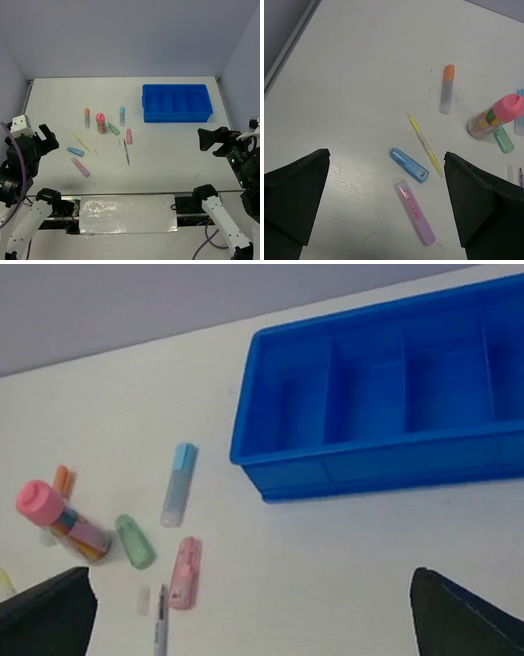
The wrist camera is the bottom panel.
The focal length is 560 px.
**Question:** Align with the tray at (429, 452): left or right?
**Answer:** Right.

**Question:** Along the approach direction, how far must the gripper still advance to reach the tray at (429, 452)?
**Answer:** 0.294 m.

